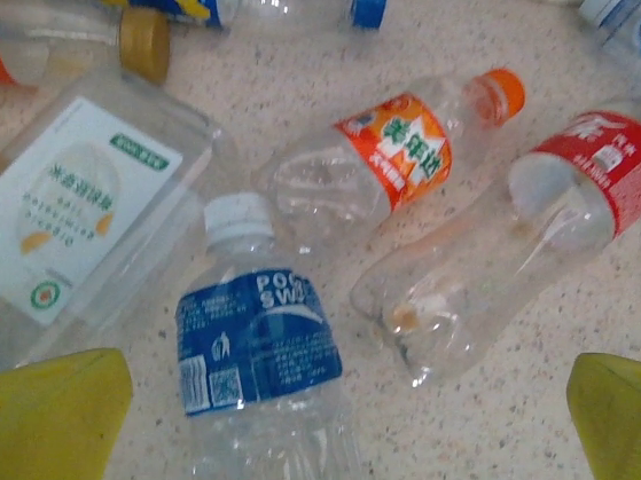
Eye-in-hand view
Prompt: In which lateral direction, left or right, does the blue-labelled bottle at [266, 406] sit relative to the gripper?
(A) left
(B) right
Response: A

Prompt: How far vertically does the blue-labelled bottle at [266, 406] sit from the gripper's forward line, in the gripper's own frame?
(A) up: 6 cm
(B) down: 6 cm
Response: B

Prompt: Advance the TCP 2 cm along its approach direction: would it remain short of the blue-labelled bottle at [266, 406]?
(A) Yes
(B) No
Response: A

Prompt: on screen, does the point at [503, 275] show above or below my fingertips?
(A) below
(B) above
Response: B

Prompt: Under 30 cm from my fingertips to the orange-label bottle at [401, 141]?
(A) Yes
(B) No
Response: A

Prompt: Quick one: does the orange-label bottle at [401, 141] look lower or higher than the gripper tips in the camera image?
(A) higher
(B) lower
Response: A

